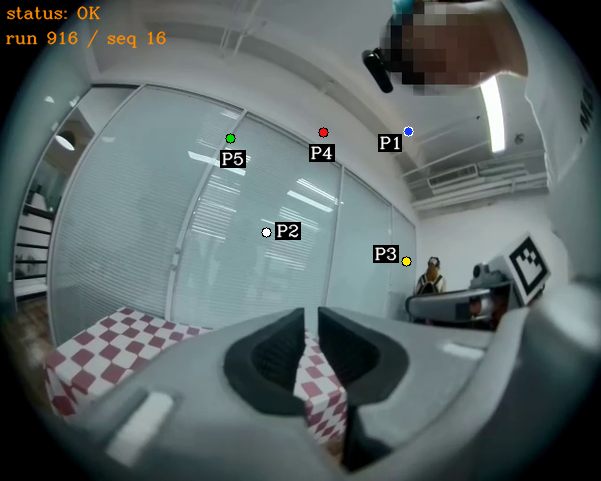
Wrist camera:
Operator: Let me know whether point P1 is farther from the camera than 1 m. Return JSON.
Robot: {"value": true}
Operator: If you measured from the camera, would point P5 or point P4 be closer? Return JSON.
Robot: {"value": "point P5"}
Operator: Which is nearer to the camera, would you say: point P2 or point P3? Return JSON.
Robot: {"value": "point P2"}
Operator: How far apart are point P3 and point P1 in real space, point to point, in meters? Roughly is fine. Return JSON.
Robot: {"value_m": 2.3}
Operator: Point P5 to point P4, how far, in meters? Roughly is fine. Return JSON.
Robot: {"value_m": 1.1}
